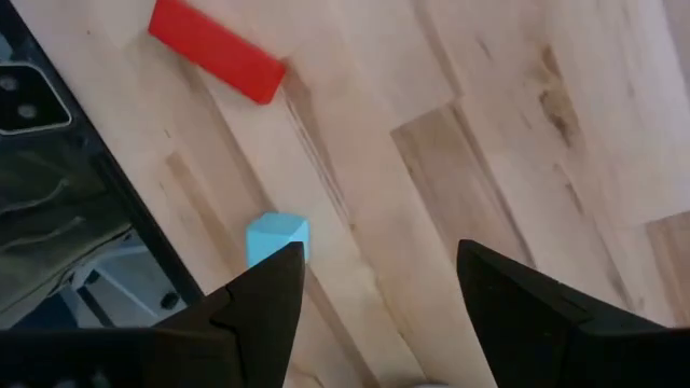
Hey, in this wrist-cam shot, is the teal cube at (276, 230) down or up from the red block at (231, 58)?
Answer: down
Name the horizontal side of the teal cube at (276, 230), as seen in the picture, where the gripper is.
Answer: right
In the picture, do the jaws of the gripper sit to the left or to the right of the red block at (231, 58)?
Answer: right
